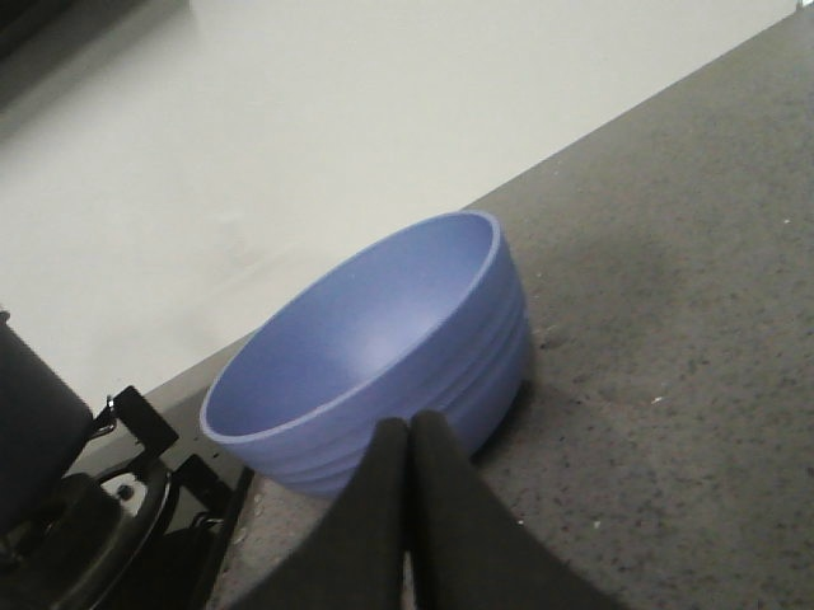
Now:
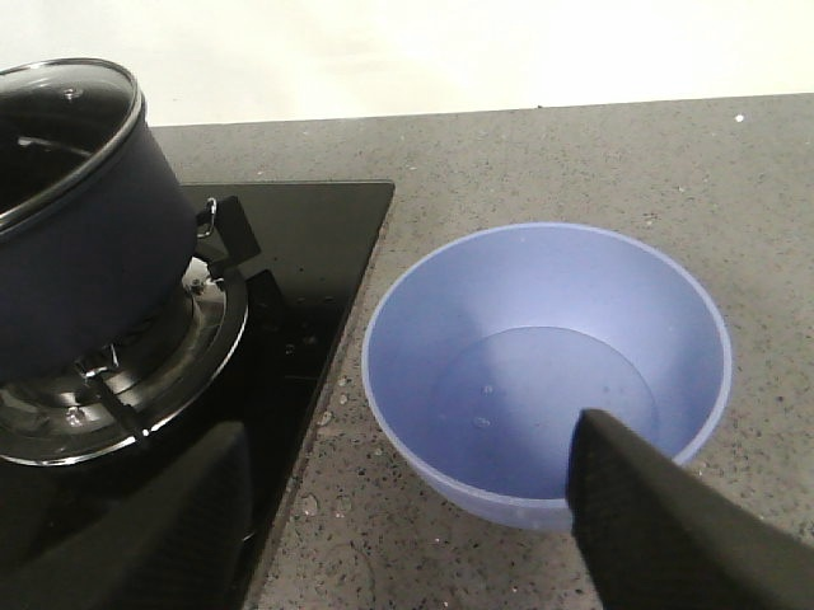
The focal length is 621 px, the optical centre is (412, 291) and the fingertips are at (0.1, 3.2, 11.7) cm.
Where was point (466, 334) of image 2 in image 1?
[345, 386]
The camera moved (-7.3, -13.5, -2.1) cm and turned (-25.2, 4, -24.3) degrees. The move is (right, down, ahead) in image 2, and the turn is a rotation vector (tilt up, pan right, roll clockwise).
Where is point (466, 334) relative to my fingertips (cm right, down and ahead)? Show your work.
Same point in image 1: (345, 386)
Lens distortion: small
With the camera's turn undone = (345, 386) rotated by (25.2, -4, 24.3) degrees = (323, 66)
Shift in y = 66 − 334 = -268 px
Pixels from centre = 66 − 291 = -225 px
Depth = (focal length × move down − pixels from centre × move ahead) ÷ shift = (621 × (-13.5) − (-225) × (-2.1)) ÷ (-268) = (-8383.5 − 472.5) ÷ (-268) = -8856 ÷ (-268) = 33.0 cm
Right of the camera = (x − centre x) × depth ÷ focal length = (466 − 412) × 33.0 ÷ 621 = 2.9 cm
Down from the camera = (y − centre y) × depth ÷ focal length = (334 − 291) × 33.0 ÷ 621 = 2.3 cm
Offset = (right, down, depth) − fingertips = (2.9, 2.3, 33.0) − (0.1, 3.2, 11.7) = (2.8, -0.9, 21.3) cm
Would closing now pinch that exact spot? no
